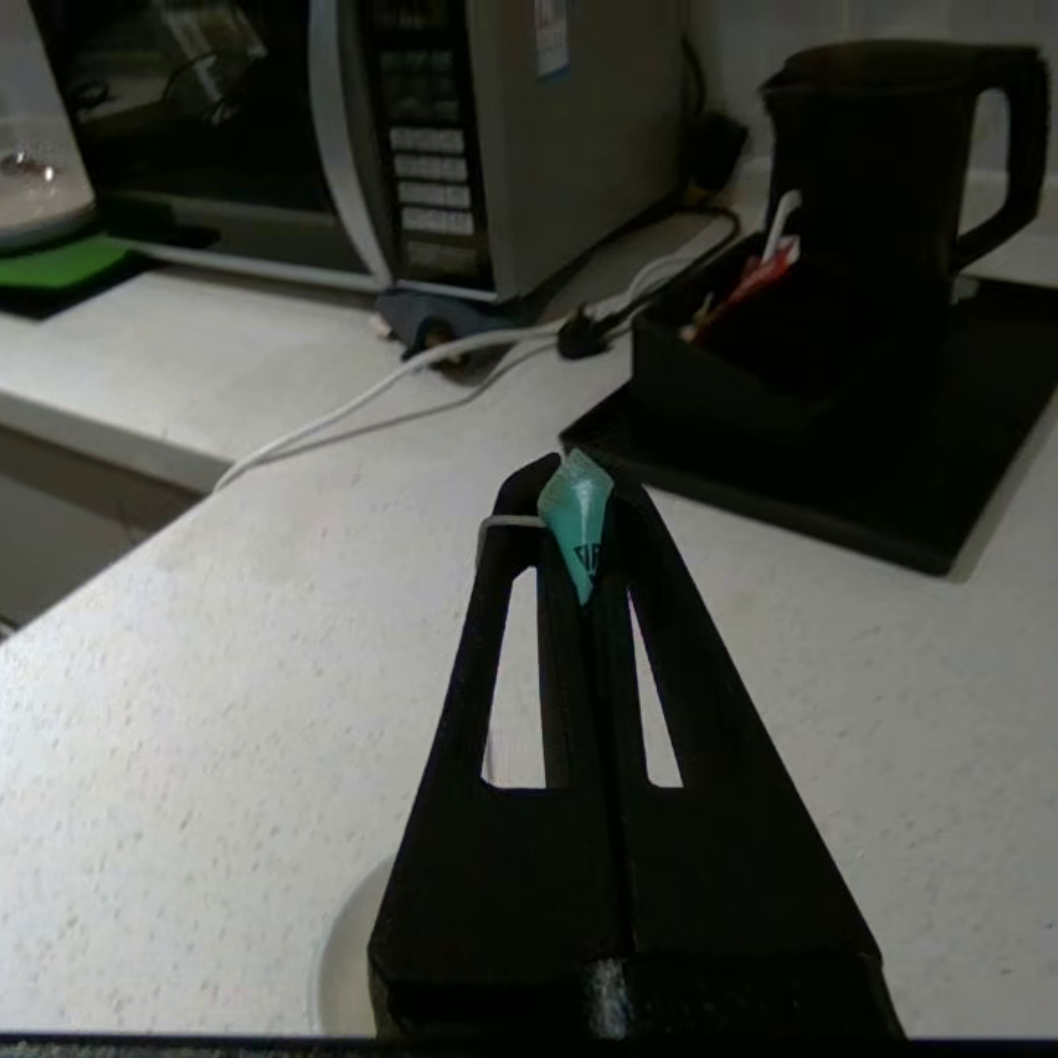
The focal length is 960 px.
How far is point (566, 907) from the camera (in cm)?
7.1
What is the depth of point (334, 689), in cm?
46.9
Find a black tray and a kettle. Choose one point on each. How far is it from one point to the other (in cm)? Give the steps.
Black tray: pixel (876, 475), depth: about 55.1 cm
Kettle: pixel (870, 100), depth: about 57.8 cm
Offset in the image plane: about 22.9 cm
Depth offset = 57.8 - 55.1 = 2.7 cm
Straight-line distance = sqrt(offset in the image plane^2 + depth offset^2) = sqrt(22.9^2 + 2.7^2) = 23.1 cm
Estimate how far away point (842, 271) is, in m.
0.619
